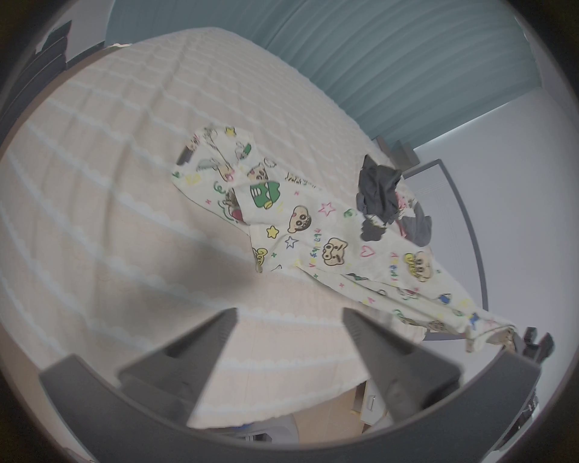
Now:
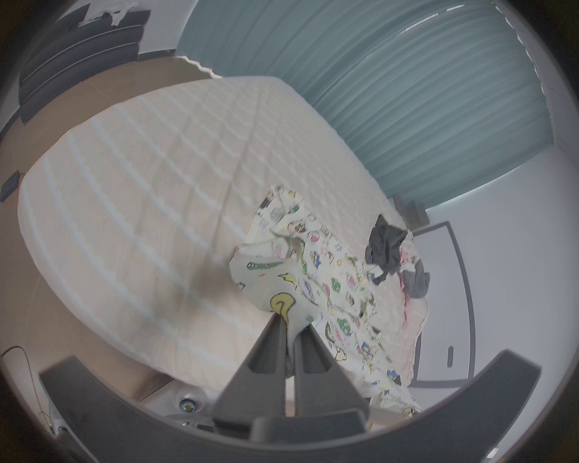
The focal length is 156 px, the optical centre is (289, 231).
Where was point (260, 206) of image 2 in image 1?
[177, 162]
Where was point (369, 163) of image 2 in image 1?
[344, 103]
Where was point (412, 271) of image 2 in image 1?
[413, 217]
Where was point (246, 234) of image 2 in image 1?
[160, 210]
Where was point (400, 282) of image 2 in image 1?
[400, 231]
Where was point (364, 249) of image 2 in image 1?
[354, 197]
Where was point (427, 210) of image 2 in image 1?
[415, 149]
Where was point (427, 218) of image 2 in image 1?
[417, 157]
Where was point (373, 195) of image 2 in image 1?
[354, 135]
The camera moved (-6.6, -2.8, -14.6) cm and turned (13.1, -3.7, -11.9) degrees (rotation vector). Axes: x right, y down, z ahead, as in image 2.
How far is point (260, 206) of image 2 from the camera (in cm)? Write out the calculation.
Same point in image 1: (177, 162)
Lens distortion: too large to triangulate
Depth: about 37.3 cm
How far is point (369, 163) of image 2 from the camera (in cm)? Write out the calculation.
Same point in image 1: (344, 103)
Lens distortion: too large to triangulate
Depth: about 139.5 cm
